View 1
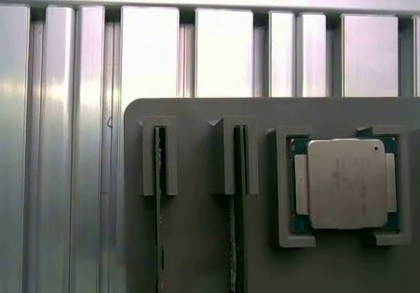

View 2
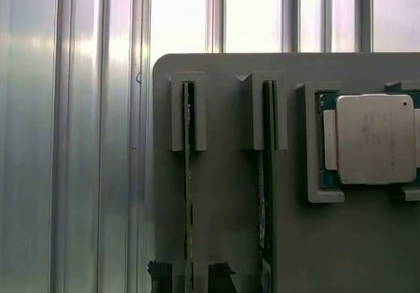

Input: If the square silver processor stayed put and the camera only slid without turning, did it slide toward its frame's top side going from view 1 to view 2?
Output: no
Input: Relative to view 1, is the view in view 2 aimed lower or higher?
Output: lower
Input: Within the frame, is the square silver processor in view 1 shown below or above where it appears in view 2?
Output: below
